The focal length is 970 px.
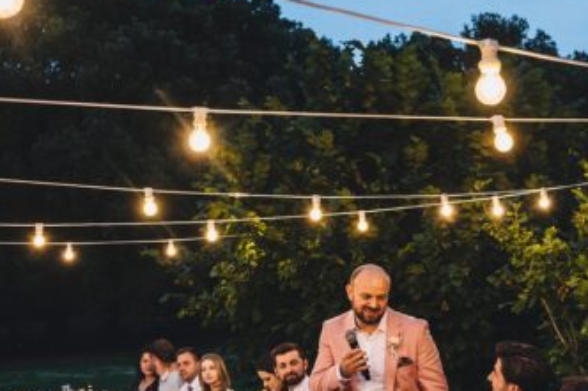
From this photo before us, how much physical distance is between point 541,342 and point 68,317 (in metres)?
16.9

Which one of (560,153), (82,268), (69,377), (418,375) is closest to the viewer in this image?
(418,375)

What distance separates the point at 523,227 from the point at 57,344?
1759 centimetres

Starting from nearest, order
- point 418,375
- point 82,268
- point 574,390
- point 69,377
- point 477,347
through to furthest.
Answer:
point 574,390 < point 418,375 < point 477,347 < point 69,377 < point 82,268

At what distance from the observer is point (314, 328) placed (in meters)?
8.99

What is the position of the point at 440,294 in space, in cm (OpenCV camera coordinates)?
(126, 85, 823)

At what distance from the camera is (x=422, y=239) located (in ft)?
27.3

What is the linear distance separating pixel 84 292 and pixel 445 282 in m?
16.3

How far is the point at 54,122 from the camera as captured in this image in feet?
74.0

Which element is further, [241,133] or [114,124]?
[114,124]

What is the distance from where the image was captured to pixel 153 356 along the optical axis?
8.68 metres

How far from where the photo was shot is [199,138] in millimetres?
4451

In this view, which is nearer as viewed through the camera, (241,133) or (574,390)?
(574,390)

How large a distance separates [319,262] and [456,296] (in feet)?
4.52

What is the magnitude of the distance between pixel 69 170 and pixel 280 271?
532 inches

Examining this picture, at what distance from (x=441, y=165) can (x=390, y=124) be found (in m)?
0.64

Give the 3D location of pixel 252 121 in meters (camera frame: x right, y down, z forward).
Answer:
(-0.42, -0.76, 10.05)

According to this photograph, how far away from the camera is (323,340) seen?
5.21 meters

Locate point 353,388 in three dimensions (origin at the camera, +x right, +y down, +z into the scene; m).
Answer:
(0.31, 0.99, 4.95)

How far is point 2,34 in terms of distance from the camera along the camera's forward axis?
22699mm

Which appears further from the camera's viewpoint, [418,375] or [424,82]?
[424,82]

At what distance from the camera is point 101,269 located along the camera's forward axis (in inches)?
917

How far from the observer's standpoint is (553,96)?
12298 mm
